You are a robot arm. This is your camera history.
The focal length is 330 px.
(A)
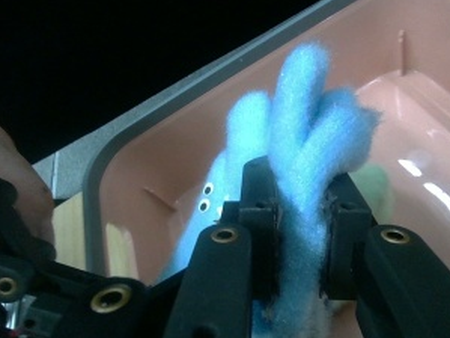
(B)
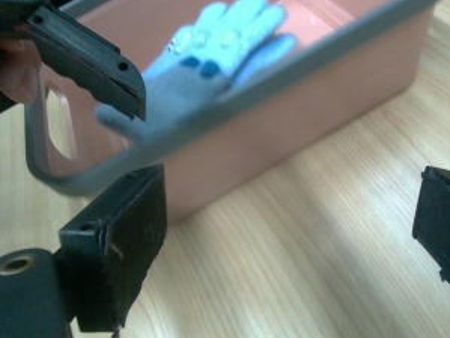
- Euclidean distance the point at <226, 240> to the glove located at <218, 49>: 12.6 centimetres
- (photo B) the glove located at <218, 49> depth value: 21.4 centimetres
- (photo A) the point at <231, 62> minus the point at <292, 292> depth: 15.0 centimetres
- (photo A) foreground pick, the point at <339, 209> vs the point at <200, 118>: the point at <339, 209>
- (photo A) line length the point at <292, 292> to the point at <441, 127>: 20.8 centimetres
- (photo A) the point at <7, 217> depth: 8.6 centimetres
